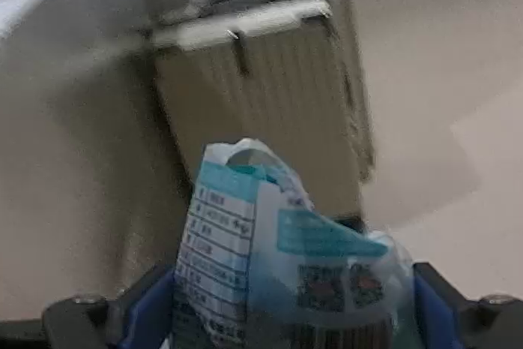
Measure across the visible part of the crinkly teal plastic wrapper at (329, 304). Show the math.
Real size ≈ 5.5 cm
Endpoints: (176, 268), (415, 325)
Size in pixels = √((415 - 176)² + (325 - 268)²) = 246 px
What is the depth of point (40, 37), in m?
0.614
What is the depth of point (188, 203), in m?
1.146
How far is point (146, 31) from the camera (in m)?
1.069
